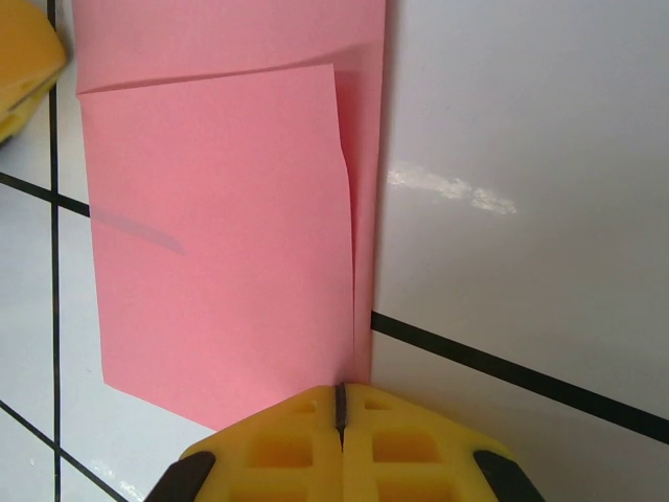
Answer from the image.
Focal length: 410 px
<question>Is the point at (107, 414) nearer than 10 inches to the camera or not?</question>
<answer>Yes.</answer>
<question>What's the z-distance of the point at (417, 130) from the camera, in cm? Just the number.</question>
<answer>6.9</answer>
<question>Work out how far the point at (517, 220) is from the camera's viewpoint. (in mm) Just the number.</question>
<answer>65</answer>
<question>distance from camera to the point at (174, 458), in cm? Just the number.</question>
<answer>11.9</answer>
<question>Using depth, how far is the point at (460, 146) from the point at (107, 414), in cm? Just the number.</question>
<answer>13.3</answer>
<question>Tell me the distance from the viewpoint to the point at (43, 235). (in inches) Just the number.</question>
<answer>5.1</answer>
